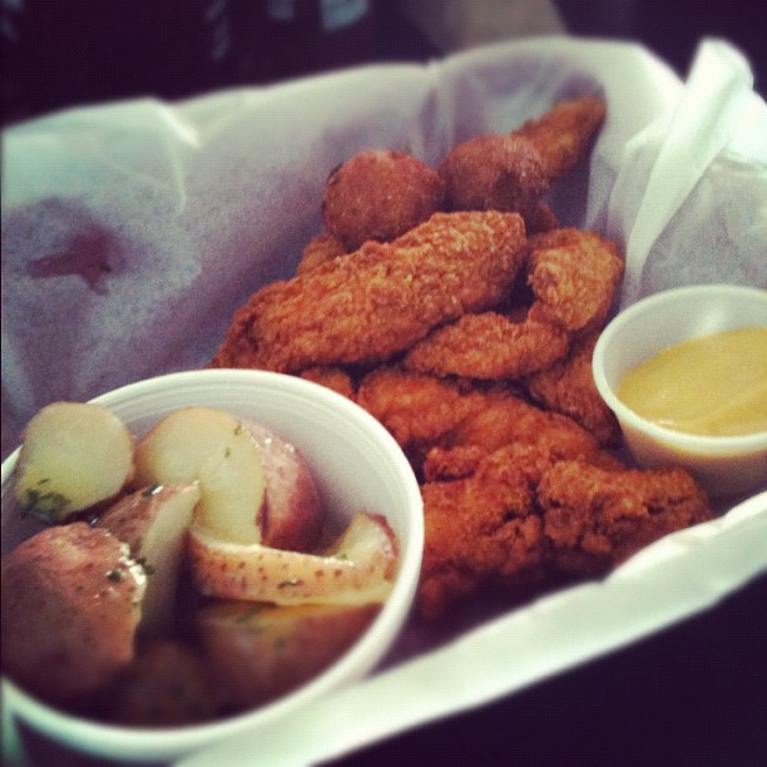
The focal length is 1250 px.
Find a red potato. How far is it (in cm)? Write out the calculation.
Location: (298, 570)
Opposite edges: (193, 570), (394, 565)
Size in the image = sqrt((394 - 193)^2 + (570 - 565)^2) = 201 px
Physical size: about 4.8 cm
Depth = focal length * physical size / size in the image = 1250 * 4.8 / 201 = 29.9 cm
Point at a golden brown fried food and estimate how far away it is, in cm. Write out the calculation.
Location: (379, 296)
Opposite edges: (211, 364), (524, 238)
Size in the image = sqrt((524 - 211)^2 + (364 - 238)^2) = 337 px
Physical size: about 11.3 cm
Depth = focal length * physical size / size in the image = 1250 * 11.3 / 337 = 41.9 cm
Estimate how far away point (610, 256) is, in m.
0.436
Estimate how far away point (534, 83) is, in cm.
48.8
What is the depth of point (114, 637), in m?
0.270
